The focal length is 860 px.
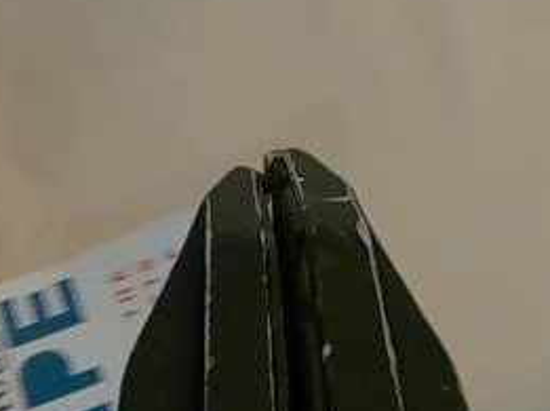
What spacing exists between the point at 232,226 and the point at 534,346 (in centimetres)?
40.3

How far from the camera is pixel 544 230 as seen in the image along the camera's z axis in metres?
0.491

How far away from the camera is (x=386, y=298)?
3.18 inches

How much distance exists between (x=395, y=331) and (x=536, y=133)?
1.545 ft

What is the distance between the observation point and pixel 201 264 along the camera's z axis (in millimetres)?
85

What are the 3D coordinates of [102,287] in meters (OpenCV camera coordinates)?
(-0.089, 0.042, 0.449)

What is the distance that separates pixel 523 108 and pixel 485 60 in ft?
0.142

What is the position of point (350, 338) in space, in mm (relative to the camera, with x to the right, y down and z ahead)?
(6, 11, 76)

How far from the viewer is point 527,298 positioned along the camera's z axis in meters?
0.473

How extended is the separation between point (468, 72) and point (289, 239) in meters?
0.483

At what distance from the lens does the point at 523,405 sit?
0.453m

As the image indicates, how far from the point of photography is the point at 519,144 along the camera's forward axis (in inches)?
20.41

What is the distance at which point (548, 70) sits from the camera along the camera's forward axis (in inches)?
21.57

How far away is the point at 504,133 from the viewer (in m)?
0.523

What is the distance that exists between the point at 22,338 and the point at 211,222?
0.377m

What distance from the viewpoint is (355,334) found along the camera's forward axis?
7.6cm

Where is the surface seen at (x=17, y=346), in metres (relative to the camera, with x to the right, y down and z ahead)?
(-0.130, 0.071, 0.439)
